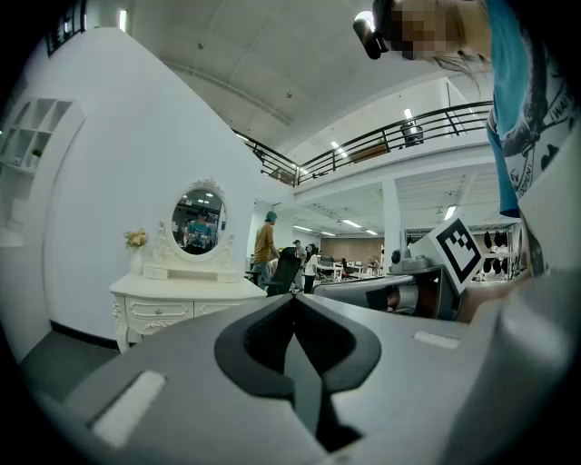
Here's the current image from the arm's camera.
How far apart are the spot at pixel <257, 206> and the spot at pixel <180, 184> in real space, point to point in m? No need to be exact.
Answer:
3.2m
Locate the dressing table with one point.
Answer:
<186, 294>
